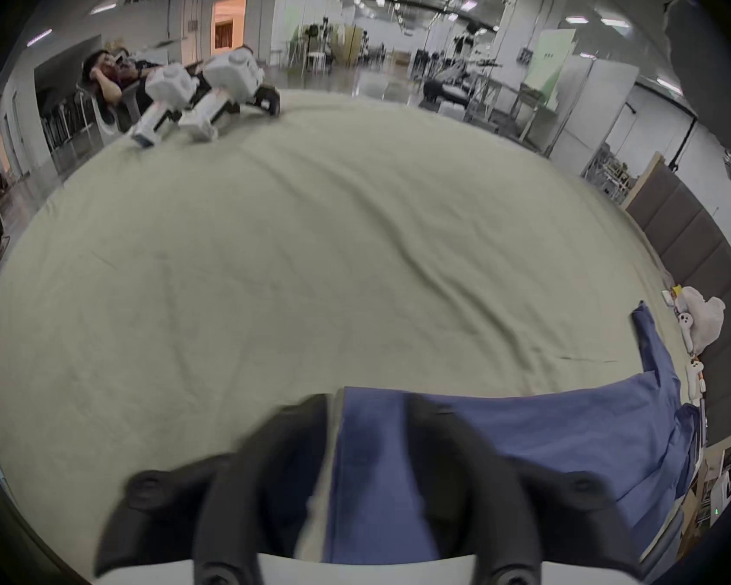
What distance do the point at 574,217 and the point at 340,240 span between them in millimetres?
588

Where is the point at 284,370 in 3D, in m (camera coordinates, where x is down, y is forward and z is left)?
(0.051, 0.150, 0.053)

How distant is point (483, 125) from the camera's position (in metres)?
2.640

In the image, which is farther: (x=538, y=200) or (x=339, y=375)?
(x=538, y=200)

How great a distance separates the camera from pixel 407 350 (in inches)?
7.05

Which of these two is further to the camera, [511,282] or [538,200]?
[538,200]

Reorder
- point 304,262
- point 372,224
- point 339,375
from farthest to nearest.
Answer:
point 372,224 > point 304,262 > point 339,375

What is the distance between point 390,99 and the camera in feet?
8.947

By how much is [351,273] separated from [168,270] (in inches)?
6.64

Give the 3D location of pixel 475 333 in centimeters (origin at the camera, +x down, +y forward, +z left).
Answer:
(3.8, 20.8, -10.0)

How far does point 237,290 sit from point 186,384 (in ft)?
0.266

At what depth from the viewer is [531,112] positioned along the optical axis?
2.459 metres

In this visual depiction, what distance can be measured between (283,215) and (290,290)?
0.095m

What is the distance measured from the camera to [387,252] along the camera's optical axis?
233 mm

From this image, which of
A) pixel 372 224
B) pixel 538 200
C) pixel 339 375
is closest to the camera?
pixel 339 375

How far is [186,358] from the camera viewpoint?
13.7cm

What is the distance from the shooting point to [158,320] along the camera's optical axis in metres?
0.147

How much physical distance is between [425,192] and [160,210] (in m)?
0.354

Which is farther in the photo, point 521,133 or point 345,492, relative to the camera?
point 521,133

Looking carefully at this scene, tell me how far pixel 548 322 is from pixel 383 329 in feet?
0.677

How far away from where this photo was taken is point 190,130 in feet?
1.027

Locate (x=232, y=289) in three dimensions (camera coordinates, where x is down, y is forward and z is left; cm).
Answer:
(-0.2, 17.5, 10.5)

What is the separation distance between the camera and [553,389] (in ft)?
0.608
